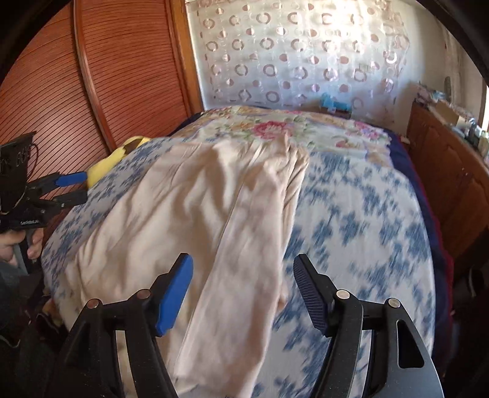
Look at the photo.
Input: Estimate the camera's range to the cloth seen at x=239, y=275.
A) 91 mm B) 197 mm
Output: B
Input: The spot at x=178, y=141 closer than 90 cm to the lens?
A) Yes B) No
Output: A
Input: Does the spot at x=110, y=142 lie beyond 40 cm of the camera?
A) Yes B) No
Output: A
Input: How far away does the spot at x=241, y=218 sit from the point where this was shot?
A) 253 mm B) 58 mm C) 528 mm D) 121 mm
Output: A
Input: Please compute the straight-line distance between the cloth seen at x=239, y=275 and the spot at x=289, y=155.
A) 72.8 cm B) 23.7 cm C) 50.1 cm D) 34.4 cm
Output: B
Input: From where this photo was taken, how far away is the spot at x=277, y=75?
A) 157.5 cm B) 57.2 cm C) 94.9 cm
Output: A
